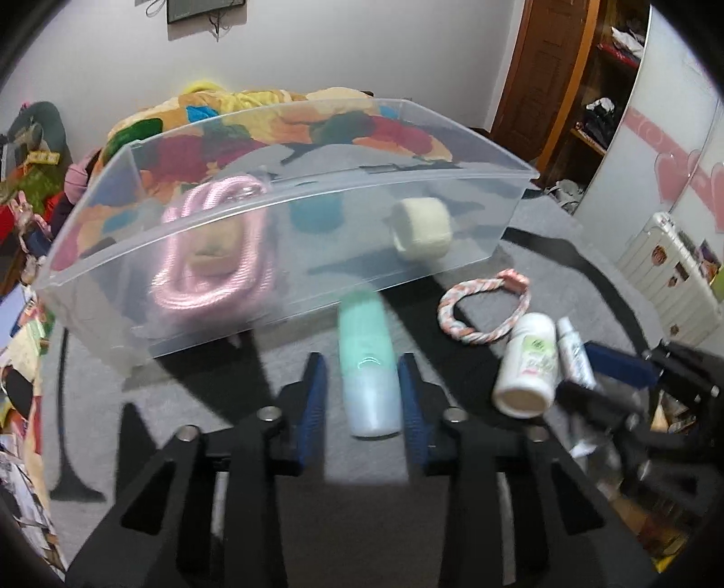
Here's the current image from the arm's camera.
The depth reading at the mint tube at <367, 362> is 4.4 inches.
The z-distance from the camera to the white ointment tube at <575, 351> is 4.7 inches.
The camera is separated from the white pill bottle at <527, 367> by 4.1 inches.
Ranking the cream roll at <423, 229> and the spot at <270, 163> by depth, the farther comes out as the spot at <270, 163>.
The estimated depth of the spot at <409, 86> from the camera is 58.8 inches.
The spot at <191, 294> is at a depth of 3.9 inches.
